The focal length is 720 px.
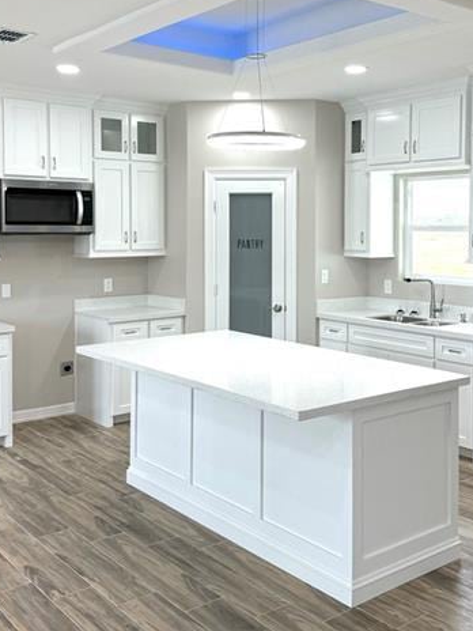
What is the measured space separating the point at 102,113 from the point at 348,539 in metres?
4.10

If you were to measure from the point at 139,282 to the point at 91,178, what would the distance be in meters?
1.12

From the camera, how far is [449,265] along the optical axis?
561 cm

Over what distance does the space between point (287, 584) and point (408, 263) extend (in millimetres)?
3298

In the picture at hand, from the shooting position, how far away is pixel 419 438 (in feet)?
10.9

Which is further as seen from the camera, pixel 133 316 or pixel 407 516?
pixel 133 316

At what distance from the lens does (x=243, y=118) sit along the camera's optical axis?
5.85m

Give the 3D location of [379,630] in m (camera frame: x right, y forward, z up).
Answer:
(0.57, 2.95, -1.23)

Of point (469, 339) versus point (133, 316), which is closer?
point (469, 339)

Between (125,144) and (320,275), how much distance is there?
6.49 ft

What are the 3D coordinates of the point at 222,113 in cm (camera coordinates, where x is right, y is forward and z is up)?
(-12, 592, 171)

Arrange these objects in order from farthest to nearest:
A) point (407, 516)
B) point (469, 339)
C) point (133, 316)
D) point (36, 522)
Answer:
1. point (133, 316)
2. point (469, 339)
3. point (36, 522)
4. point (407, 516)

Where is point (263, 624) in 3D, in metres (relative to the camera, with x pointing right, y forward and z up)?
(0.11, 3.00, -1.22)

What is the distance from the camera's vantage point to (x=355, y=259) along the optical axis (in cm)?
614

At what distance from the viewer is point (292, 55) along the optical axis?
14.9 feet

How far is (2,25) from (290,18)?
6.31 ft

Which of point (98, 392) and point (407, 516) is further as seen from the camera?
point (98, 392)

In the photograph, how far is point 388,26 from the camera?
3934 mm

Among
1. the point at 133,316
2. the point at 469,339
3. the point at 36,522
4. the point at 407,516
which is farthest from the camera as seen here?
the point at 133,316

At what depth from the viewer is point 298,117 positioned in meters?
5.76

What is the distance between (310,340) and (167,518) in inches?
90.9

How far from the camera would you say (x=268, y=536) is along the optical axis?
355cm

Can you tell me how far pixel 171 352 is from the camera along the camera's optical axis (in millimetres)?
4127
